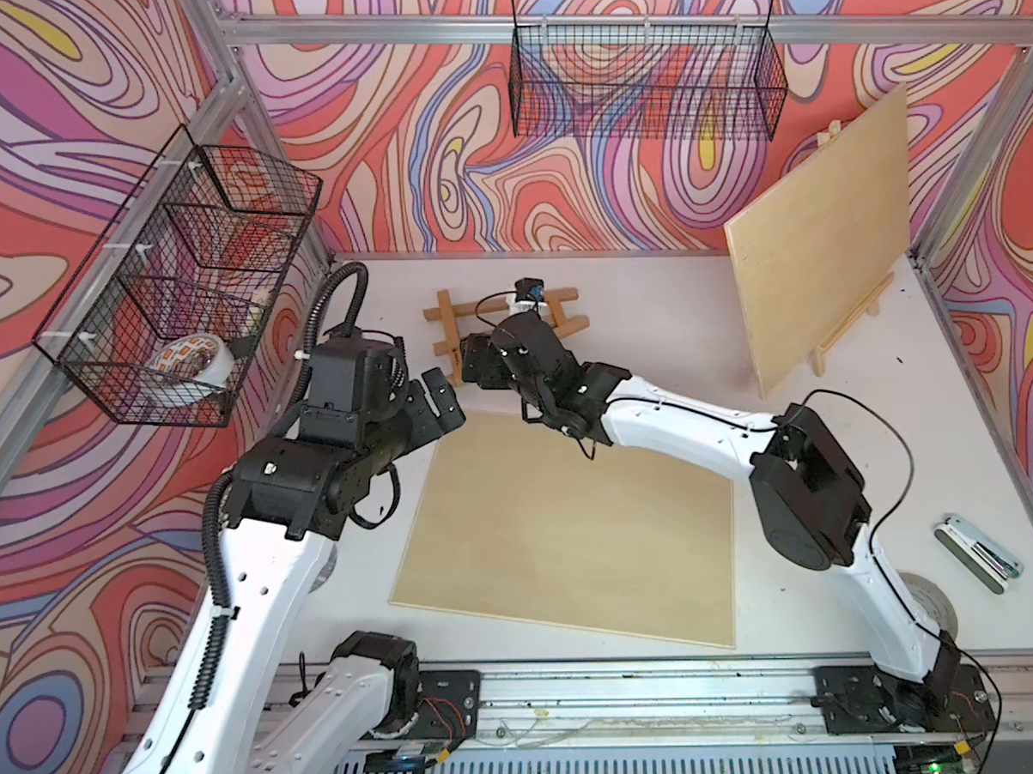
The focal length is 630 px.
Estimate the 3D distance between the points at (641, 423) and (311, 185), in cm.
57.7
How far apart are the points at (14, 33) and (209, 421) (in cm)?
42.2
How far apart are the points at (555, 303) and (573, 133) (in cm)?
29.5
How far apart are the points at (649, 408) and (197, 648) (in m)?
0.403
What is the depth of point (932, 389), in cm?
103.1
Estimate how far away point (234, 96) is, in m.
0.941
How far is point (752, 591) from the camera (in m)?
0.832
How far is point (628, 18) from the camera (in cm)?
91.8
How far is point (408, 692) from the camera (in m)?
0.665
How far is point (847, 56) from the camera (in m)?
0.975
